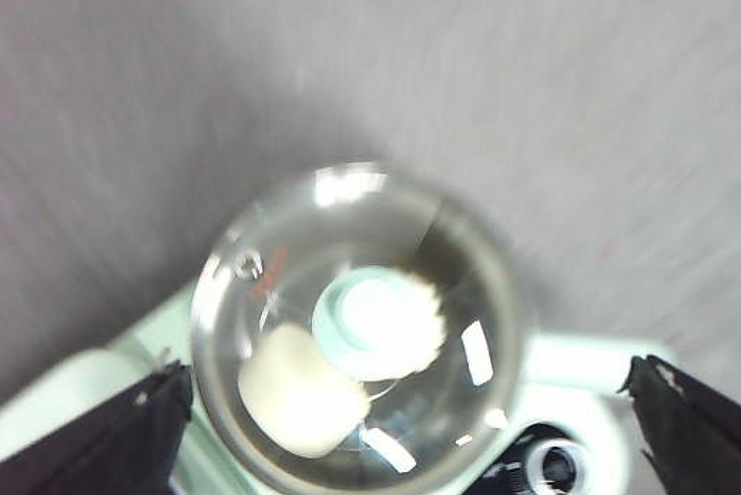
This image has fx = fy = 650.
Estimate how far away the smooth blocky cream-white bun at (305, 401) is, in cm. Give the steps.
Actual size: about 5.8 cm
Endpoints: (255, 353), (345, 438)
Apparent size = sqrt((345 - 255)^2 + (438 - 353)^2) = 124 px
Depth = focal length * actual size / apparent size = 650 * 5.8 / 124 = 30.4 cm
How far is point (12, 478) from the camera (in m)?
0.082
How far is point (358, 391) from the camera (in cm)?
30.8
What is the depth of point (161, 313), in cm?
37.1
